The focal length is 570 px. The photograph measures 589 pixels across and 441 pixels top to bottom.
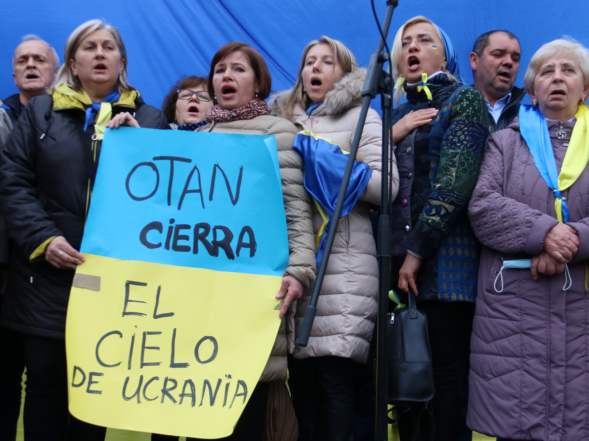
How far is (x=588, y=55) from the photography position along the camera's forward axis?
249 cm

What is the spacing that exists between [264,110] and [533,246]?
129 centimetres

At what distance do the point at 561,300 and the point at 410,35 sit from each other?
149 cm

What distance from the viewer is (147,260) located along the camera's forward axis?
217 centimetres

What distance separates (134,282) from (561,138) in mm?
1889

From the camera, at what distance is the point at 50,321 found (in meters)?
2.26

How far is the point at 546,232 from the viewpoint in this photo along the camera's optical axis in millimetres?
2219

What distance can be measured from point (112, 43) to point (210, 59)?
4.11ft

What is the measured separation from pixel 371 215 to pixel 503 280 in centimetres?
85

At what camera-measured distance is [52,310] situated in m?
2.27

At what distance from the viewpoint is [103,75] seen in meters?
2.49

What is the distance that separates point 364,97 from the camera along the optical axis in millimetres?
2364

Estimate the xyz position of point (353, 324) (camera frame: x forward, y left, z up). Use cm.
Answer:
(241, -25, -44)

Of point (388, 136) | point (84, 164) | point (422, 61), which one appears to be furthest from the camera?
point (422, 61)

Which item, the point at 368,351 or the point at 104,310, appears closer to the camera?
the point at 104,310

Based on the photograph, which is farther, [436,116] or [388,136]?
[436,116]

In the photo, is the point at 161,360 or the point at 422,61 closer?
the point at 161,360

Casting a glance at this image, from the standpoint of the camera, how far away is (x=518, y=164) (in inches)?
96.1

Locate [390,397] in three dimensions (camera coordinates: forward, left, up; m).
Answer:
(2.32, -0.40, -0.73)

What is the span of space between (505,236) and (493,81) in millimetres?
1604

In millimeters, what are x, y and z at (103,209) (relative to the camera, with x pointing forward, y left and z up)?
(2216, 746, 43)

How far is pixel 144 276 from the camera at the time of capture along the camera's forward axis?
215cm

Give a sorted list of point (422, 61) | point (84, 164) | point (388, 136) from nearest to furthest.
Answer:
1. point (388, 136)
2. point (84, 164)
3. point (422, 61)
